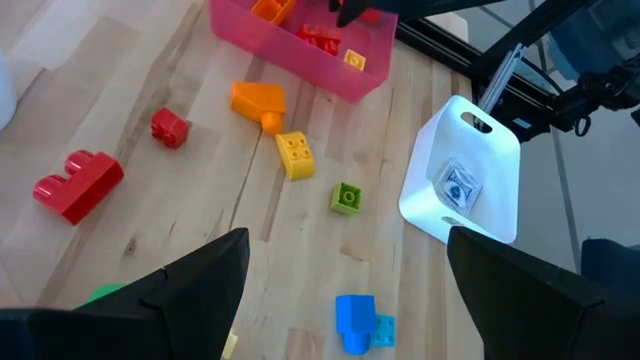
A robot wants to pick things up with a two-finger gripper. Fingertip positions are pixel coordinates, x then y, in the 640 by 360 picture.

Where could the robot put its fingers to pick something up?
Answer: [[50, 166], [109, 204]]

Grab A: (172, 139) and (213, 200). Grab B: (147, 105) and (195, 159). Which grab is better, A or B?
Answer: B

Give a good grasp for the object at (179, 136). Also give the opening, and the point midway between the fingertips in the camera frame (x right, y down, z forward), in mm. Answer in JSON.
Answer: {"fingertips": [[148, 112], [191, 152]], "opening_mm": 64, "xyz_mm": [-168, -55, 354]}

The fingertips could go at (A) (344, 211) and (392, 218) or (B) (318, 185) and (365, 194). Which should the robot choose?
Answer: B

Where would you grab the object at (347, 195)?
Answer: [[323, 193], [361, 208]]

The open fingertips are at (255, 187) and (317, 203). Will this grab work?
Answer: No

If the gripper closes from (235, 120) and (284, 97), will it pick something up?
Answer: Yes

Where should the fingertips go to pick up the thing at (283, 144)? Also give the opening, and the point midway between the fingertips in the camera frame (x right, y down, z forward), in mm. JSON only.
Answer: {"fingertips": [[258, 145], [297, 124]], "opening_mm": 65, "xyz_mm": [-55, -61, 410]}

